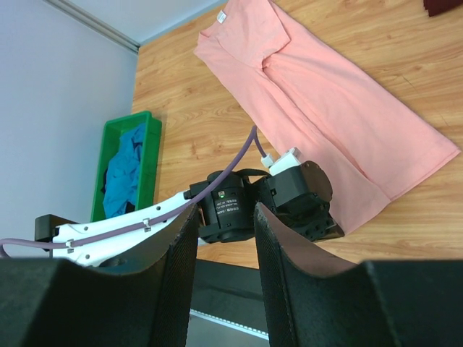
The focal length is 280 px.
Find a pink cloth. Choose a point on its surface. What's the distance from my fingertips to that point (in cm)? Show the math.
Where the fingertips would meet: at (226, 210), depth ≈ 14.9 cm
Pink cloth: at (312, 103), depth ≈ 57.0 cm
Ahead = object depth - fingertip depth = 57.0 - 14.9 = 42.1 cm
Right of the fingertips ≈ 17.4 cm
Down from the fingertips ≈ -16.2 cm
Total distance = √(ahead² + right² + down²) = √(42.1² + 17.4² + (-16.2)²) = 48.3 cm
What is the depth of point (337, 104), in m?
0.542
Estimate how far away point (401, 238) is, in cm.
44.4
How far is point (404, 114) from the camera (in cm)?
46.5
